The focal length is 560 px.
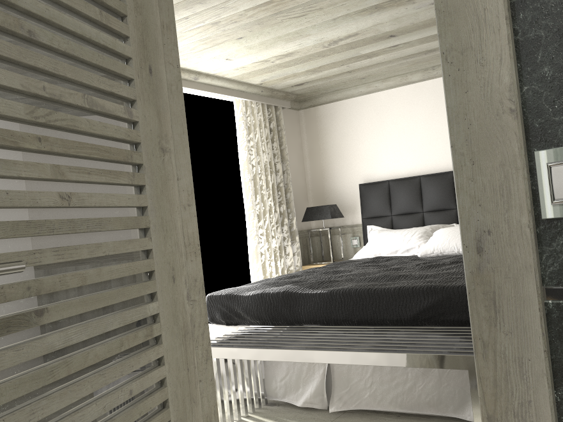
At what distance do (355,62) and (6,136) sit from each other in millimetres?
4699

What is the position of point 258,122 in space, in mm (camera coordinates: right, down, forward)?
(-251, -999, 6402)

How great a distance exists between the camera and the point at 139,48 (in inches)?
72.3

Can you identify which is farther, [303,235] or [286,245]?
[303,235]

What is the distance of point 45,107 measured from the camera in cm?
142

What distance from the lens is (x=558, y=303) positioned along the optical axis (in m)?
0.99

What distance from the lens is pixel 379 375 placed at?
134 inches

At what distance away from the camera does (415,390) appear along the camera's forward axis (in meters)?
3.26

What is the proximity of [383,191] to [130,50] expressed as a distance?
4.97 m

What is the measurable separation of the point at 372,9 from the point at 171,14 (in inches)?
99.0

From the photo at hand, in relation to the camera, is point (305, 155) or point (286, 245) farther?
point (305, 155)

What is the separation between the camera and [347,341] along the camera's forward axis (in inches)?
122

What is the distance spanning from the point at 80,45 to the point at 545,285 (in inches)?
50.9

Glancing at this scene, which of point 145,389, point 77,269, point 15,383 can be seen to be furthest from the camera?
point 145,389

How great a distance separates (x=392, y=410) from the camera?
3.35m

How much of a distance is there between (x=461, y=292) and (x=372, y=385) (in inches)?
32.9

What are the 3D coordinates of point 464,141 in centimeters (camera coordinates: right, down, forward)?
(37, -14, 109)

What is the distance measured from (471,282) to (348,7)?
11.3ft

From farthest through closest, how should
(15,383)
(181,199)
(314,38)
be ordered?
(314,38), (181,199), (15,383)

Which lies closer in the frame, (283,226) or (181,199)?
(181,199)

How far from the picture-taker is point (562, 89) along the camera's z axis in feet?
3.15

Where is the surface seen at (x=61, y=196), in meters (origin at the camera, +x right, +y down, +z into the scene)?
(-0.52, -0.03, 1.41)

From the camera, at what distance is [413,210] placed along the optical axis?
20.4ft
